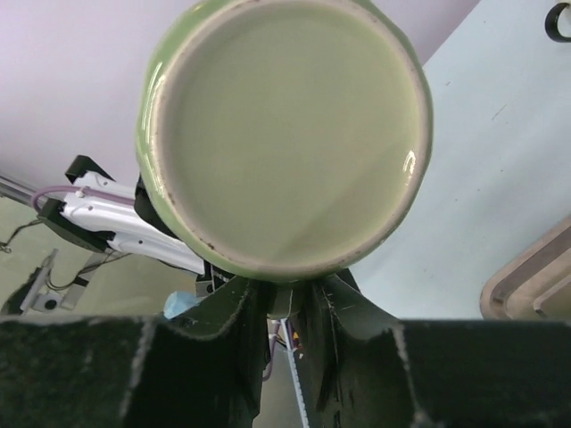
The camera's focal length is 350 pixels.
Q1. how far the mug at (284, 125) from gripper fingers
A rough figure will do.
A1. 3 in

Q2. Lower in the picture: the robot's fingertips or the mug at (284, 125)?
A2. the robot's fingertips

